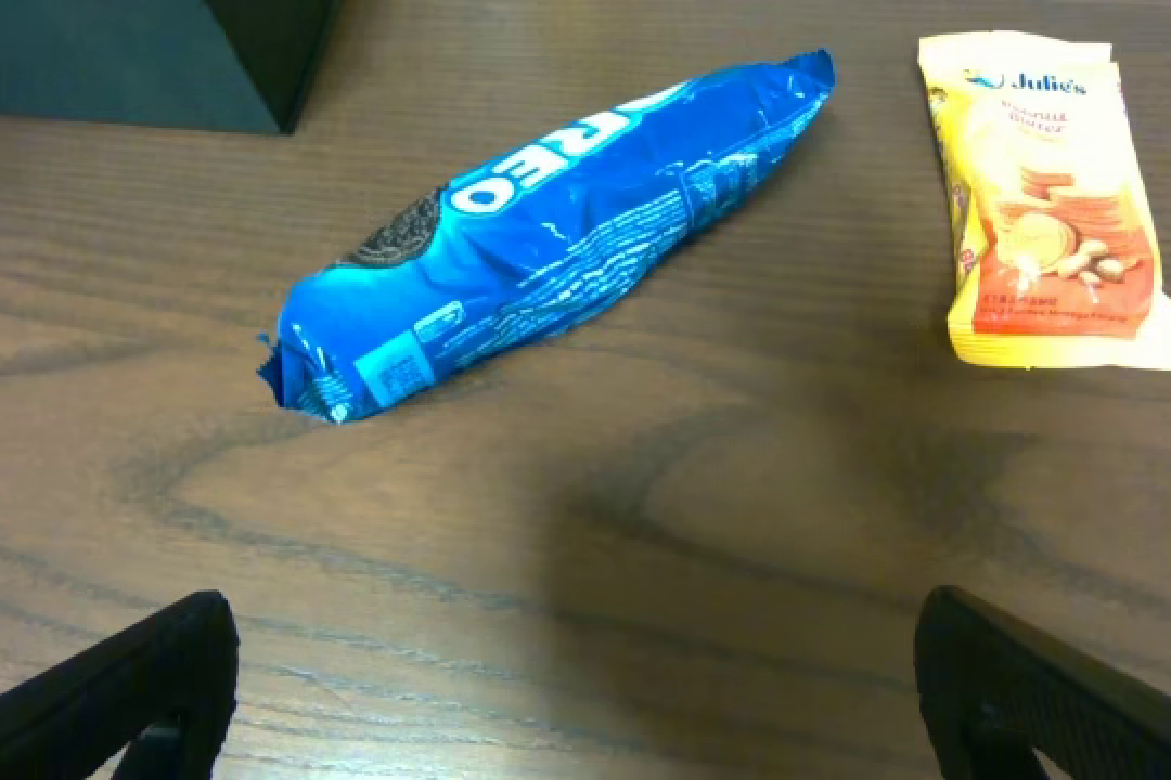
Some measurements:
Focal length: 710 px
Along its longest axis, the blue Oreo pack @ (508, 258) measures 175 mm.
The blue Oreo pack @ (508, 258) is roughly 53 mm across.
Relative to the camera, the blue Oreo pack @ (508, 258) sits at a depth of 192 mm.
